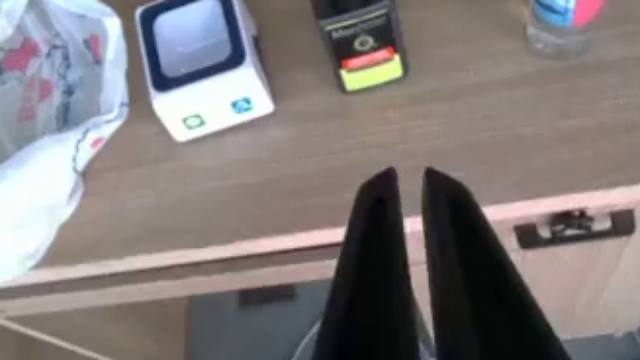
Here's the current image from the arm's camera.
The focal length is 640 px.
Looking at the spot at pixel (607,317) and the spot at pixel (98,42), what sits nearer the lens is the spot at pixel (98,42).
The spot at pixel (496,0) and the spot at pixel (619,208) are 8.4 inches apart.
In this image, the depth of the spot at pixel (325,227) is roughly 20.3 inches.
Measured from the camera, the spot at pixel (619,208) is 21.0 inches away.
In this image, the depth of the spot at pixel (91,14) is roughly 22.2 inches.
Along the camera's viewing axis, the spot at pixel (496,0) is 22.8 inches out.
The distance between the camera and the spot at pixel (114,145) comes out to 23.8 inches.
